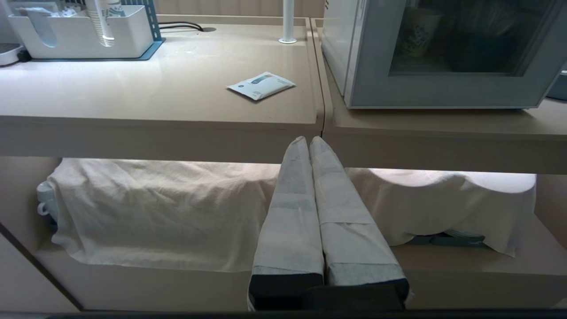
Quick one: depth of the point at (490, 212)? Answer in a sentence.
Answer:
The point at (490, 212) sits about 797 millimetres away.
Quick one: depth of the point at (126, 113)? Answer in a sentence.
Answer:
The point at (126, 113) sits about 550 millimetres away.
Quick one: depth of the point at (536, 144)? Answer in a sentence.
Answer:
The point at (536, 144) sits about 539 millimetres away.
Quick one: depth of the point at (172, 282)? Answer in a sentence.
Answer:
The point at (172, 282) sits about 924 millimetres away.
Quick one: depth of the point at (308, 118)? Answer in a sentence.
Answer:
The point at (308, 118) sits about 545 millimetres away.
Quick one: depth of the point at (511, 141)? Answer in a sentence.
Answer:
The point at (511, 141) sits about 536 millimetres away.
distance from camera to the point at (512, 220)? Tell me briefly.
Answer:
789 millimetres, roughly.
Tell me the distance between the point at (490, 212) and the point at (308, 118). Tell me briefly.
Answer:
Roughly 631 millimetres in a straight line.
